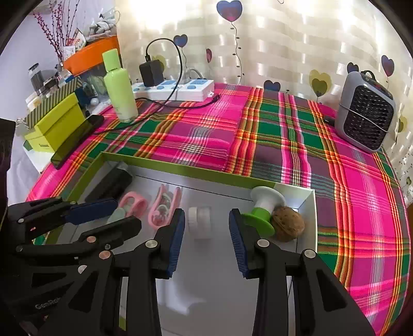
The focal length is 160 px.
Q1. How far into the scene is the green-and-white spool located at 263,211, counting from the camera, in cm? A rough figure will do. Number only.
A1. 11

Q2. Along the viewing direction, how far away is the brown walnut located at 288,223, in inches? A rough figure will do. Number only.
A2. 4

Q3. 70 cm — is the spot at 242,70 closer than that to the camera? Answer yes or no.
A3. yes

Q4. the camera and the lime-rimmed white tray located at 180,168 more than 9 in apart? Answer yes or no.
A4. no

